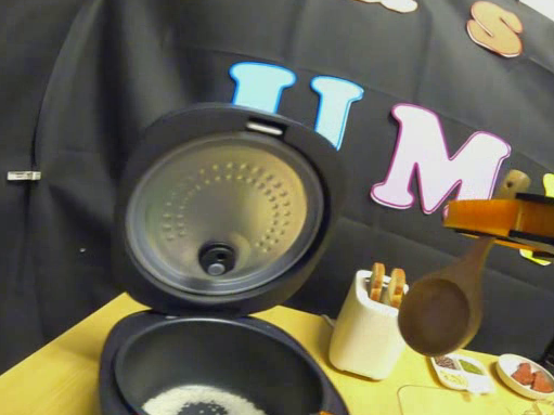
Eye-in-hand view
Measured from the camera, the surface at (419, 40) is 0.785 m away.
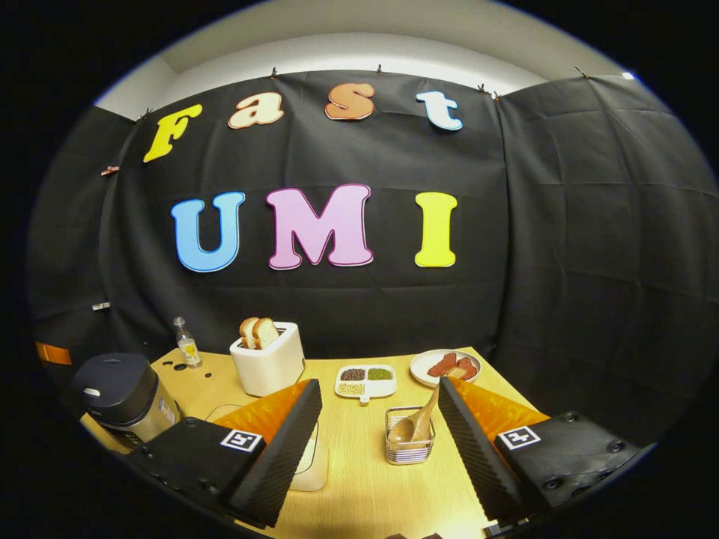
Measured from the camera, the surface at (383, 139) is 0.821 m away.
